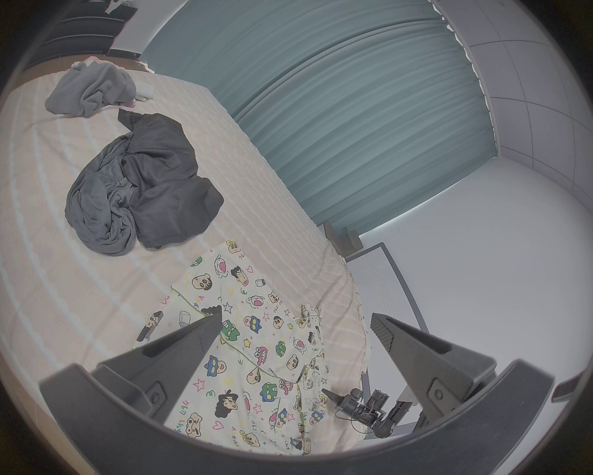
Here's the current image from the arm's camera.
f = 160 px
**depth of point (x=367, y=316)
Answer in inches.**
About 41.0 inches from the camera.

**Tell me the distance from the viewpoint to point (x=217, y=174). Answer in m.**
0.544 metres.

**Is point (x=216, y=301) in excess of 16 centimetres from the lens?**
Yes

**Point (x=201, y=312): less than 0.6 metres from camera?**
Yes

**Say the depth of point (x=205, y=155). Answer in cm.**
52.3 centimetres, roughly.

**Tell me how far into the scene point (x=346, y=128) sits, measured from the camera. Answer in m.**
About 1.194 metres from the camera.

